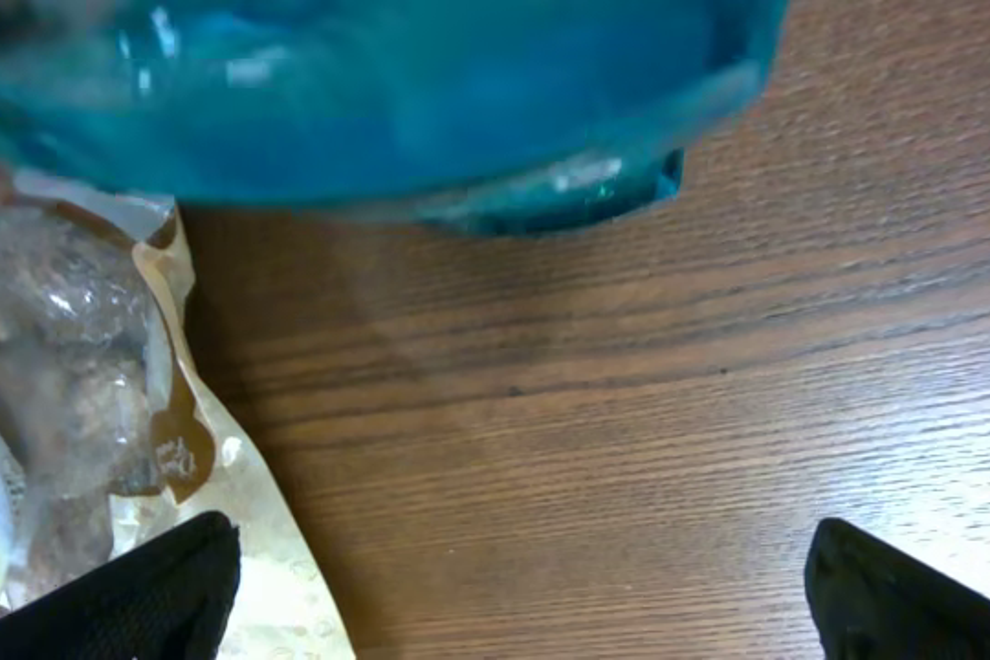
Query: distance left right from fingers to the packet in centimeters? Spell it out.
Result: twelve centimetres to the left
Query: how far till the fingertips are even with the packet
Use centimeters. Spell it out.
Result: seven centimetres
